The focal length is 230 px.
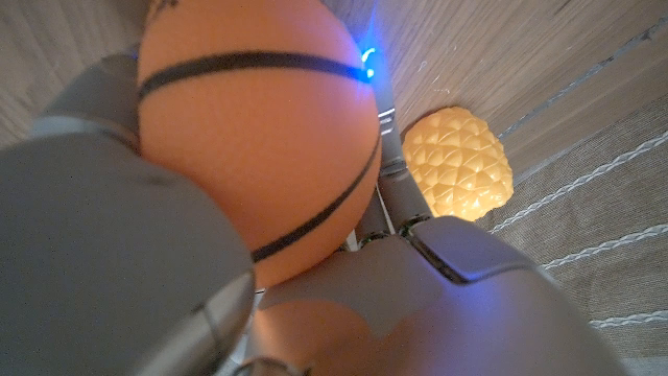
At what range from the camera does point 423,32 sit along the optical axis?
0.124m

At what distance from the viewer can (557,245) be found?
0.456 meters

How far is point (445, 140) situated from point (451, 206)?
45 mm

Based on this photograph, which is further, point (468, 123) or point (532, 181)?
point (532, 181)

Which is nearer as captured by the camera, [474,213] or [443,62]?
[443,62]

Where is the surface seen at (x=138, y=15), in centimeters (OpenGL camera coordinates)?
(-7.2, 6.2, -8.9)

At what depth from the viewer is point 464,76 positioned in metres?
0.157

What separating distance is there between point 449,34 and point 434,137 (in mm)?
63

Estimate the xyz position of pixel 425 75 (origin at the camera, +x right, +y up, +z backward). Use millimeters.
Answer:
(60, 68, -146)

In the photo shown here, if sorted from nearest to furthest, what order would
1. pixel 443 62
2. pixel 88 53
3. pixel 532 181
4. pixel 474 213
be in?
pixel 88 53
pixel 443 62
pixel 474 213
pixel 532 181

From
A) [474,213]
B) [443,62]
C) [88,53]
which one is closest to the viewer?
[88,53]

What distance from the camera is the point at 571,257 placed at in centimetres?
43.9

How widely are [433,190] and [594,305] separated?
490 mm

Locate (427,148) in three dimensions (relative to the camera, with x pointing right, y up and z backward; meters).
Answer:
(0.074, 0.031, -0.177)

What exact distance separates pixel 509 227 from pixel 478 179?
1.562 feet

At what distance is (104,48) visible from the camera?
0.311ft

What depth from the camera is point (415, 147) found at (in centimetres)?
18.1

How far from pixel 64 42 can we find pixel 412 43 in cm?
15.2

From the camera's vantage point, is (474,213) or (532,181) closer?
(474,213)

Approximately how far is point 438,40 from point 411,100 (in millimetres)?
38

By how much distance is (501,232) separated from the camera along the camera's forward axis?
54.5 cm

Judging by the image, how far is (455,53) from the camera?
139mm

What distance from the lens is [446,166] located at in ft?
0.565
